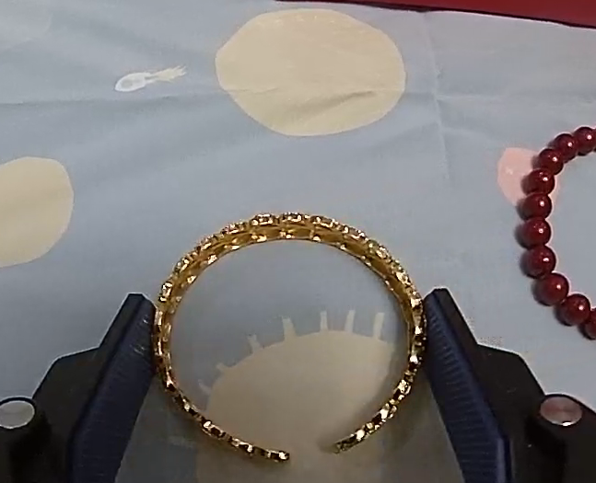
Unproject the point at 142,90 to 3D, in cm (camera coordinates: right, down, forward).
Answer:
(-4.4, -4.2, 15.2)

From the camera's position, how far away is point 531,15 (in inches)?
6.52

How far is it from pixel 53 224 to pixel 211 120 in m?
0.050

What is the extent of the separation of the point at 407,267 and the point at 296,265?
0.026 m

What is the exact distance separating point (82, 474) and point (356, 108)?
11.5 centimetres

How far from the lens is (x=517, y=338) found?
0.416ft

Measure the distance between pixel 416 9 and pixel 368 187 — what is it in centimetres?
6.9

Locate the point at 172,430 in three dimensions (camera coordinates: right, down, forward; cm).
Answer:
(-2.7, 4.2, 11.7)

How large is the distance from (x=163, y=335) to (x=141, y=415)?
19mm

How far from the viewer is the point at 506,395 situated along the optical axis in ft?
0.288

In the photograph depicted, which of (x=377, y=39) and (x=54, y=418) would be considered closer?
(x=54, y=418)

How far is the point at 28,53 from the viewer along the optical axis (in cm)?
15.7

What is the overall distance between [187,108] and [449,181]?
7.3 cm

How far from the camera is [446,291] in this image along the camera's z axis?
4.74 inches

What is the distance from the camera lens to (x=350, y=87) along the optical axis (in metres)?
0.154

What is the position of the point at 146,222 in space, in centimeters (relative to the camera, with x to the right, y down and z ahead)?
(-3.7, -0.4, 13.6)

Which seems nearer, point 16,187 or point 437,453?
point 437,453

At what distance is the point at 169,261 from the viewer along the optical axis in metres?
0.132

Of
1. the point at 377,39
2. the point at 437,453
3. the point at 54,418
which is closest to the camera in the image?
the point at 54,418

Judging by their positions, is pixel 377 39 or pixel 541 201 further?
pixel 377 39

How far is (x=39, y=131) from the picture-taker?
146 millimetres

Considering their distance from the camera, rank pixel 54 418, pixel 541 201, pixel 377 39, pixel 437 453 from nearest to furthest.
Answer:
pixel 54 418, pixel 437 453, pixel 541 201, pixel 377 39

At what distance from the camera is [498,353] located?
0.099 metres
